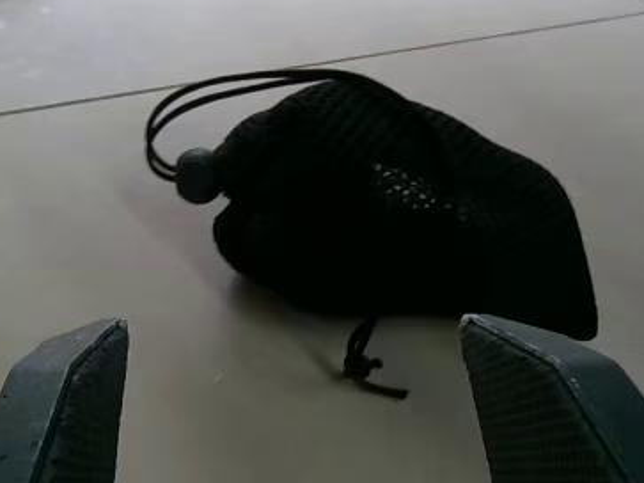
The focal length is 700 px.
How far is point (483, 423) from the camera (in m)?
0.100
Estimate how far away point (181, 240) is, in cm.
22.3
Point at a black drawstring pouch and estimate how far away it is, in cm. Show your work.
Pixel: (375, 208)
Edges: (295, 304), (465, 126)
Size in pixels = √((465 - 295)² + (304 - 126)²) = 246 px
Physical size ≈ 7.5 cm
Distance from the camera = focal length · physical size / size in pixels = 700 · 7.5 / 246 = 21.3 cm
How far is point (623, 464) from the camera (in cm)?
6.4
